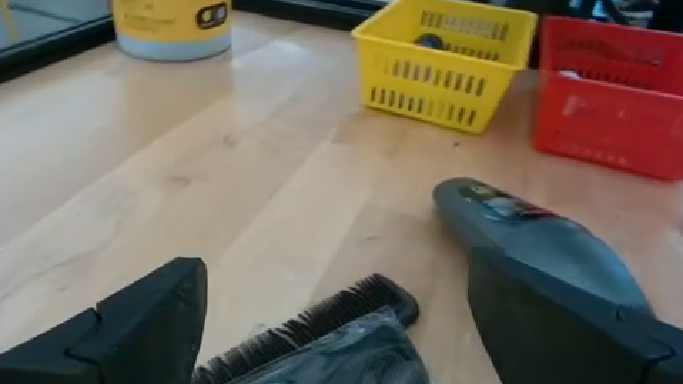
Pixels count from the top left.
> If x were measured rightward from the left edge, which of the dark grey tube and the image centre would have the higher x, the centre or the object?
the object
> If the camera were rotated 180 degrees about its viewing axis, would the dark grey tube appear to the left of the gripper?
yes
